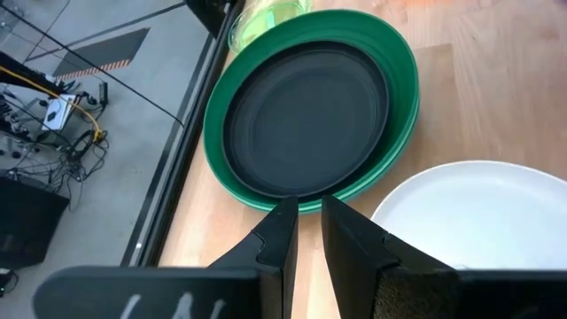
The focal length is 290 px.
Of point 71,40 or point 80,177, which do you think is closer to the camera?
point 80,177

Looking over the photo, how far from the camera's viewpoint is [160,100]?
2145 mm

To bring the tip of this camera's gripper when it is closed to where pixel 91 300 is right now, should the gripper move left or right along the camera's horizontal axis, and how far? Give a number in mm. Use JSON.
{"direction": "left", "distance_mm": 35}

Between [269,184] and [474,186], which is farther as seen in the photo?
[269,184]

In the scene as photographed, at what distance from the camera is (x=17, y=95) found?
8.203 ft

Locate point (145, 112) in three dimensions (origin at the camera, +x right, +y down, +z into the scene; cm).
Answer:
(-106.1, -38.1, 216.4)

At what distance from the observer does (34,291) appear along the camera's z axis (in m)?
1.763

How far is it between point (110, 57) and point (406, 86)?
3371mm

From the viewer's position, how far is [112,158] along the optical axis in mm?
2071

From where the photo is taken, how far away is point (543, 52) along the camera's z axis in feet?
0.939

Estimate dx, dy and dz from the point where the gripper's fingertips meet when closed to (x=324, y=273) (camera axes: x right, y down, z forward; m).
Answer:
(0.028, 0.089, 0.169)

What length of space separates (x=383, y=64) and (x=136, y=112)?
2.299 m

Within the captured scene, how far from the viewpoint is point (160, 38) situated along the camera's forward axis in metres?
2.618

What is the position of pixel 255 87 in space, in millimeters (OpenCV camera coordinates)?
(-39, -96, 367)

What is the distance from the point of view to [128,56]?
271.9cm

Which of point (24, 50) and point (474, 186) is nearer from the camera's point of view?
point (474, 186)

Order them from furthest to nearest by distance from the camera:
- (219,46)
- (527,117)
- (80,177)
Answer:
(80,177)
(219,46)
(527,117)

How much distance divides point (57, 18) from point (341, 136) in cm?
550.2

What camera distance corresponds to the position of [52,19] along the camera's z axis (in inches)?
163.56

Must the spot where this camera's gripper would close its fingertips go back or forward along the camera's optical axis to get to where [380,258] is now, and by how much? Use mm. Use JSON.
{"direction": "back", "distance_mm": 48}

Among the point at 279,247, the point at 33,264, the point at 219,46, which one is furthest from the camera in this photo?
the point at 33,264

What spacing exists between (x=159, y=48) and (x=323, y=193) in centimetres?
275.0

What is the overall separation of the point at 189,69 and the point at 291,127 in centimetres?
209.9

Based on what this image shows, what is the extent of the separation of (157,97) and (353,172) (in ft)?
7.348

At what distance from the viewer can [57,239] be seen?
6.240ft

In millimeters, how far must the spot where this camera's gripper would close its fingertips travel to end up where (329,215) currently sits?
16

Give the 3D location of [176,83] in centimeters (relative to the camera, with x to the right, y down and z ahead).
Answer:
(-82.4, -59.4, 215.9)
